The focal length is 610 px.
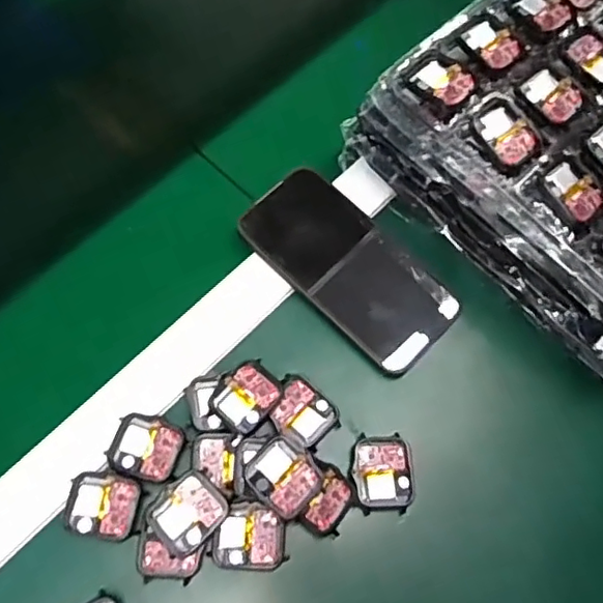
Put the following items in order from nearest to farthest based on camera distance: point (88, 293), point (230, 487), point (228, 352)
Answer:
point (230, 487), point (228, 352), point (88, 293)

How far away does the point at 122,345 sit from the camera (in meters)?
0.479

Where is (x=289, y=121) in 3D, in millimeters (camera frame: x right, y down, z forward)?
(-10, -145, 494)

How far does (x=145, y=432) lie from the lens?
39.4cm

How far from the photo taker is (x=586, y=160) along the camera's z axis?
38.6 centimetres

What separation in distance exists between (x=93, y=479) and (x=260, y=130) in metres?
0.288

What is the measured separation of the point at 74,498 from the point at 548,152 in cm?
36.7

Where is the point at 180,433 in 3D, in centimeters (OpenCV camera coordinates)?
(-7.8, 8.5, 39.5)

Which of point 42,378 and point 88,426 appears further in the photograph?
point 42,378

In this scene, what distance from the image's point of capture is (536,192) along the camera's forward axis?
0.379 meters

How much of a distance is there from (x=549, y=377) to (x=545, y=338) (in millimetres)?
28

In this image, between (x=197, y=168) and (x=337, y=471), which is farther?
(x=197, y=168)

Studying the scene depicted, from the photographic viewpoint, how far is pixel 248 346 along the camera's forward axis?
0.422 metres

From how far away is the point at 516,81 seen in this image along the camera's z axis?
404 mm

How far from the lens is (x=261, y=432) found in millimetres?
394

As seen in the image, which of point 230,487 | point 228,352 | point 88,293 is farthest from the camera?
point 88,293

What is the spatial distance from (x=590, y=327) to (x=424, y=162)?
0.149 m

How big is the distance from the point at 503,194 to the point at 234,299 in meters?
0.192

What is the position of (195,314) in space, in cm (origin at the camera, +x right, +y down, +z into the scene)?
(-7.5, 0.9, 43.2)

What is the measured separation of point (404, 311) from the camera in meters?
0.426

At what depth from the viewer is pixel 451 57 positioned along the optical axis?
0.413m

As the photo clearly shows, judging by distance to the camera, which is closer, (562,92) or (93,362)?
(562,92)

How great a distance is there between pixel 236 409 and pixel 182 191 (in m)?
0.183
